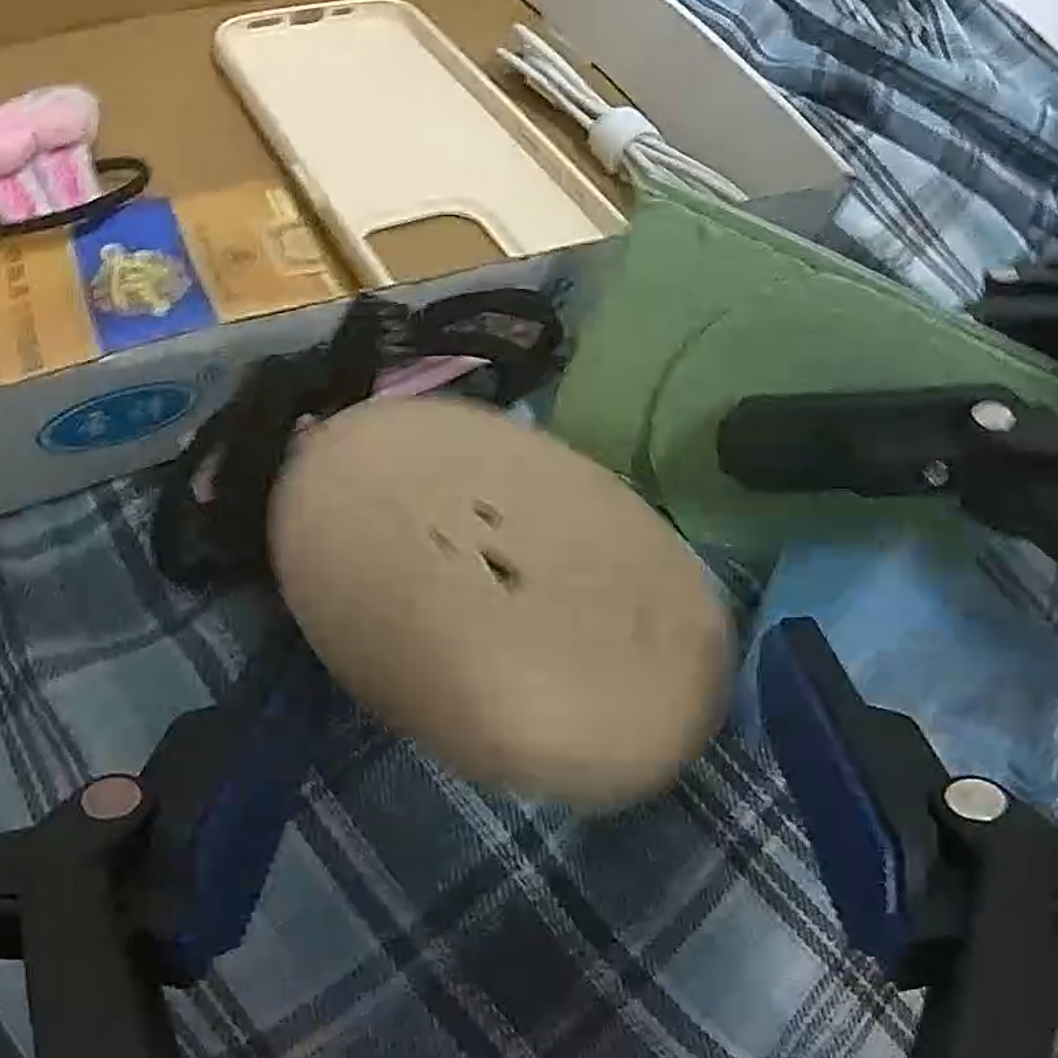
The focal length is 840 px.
| breadth of the round beige perforated disc | 0.07 m |
| the cardboard box depth from viewpoint | 0.24 m |
| the plaid blanket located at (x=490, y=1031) or the green pouch in front | The plaid blanket |
